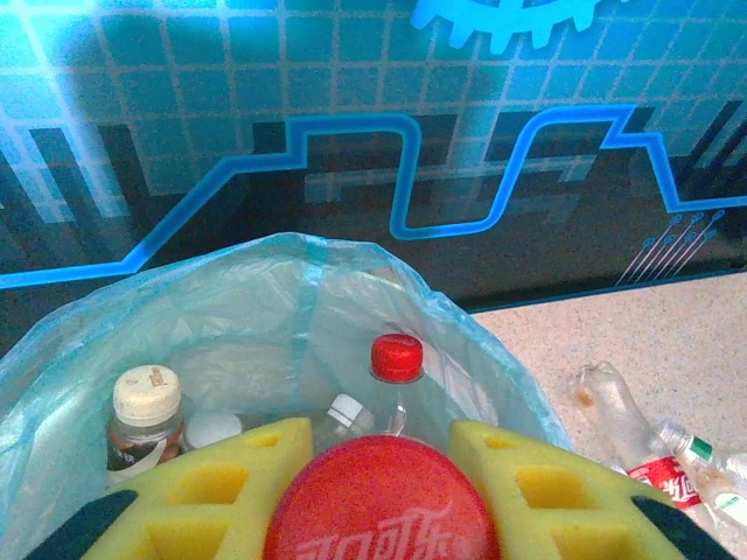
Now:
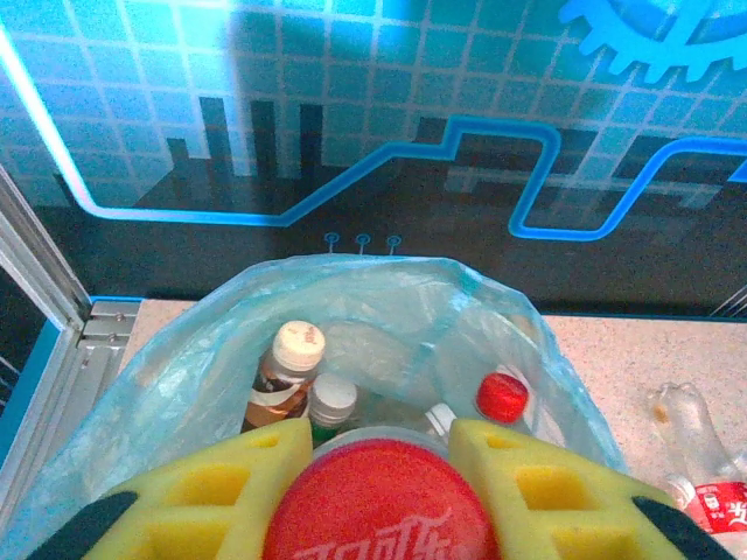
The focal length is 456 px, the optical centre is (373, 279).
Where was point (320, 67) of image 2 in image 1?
[106, 77]
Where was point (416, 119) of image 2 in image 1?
[247, 127]
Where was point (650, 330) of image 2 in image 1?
[562, 312]
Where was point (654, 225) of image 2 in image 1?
[540, 205]
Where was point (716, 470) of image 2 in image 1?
[644, 448]
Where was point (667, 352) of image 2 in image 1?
[581, 332]
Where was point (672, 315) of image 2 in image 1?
[581, 291]
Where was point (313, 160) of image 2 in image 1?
[138, 191]
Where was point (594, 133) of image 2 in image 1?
[454, 116]
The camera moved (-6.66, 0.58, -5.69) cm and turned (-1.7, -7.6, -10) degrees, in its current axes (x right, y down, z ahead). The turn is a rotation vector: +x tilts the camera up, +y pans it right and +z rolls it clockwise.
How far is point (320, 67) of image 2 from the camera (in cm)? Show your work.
Same point in image 1: (106, 77)
Lens distortion: small
With the camera's turn undone = (106, 77) rotated by (1.7, 7.6, 10) degrees = (216, 37)
Parallax in x = 216 - 320 = -104 px
Pixels from centre = 216 - 373 = -157 px
Depth = (focal length · move right - pixels from centre · move ahead) / parallax = (456 · (-6.66) - (-157) · (-5.69)) / (-104) = (-3036.96 - 893.33) / (-104) = -3930.29 / (-104) = 37.8 cm
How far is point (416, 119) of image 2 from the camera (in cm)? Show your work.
Same point in image 1: (247, 127)
Lens distortion: small
With the camera's turn undone = (247, 127) rotated by (1.7, 7.6, 10) degrees = (338, 101)
Parallax in x = 338 - 416 = -78 px
Pixels from centre = 338 - 373 = -35 px
Depth = (focal length · move right - pixels from centre · move ahead) / parallax = (456 · (-6.66) - (-35) · (-5.69)) / (-78) = (-3036.96 - 199.15) / (-78) = -3236.11 / (-78) = 41.5 cm
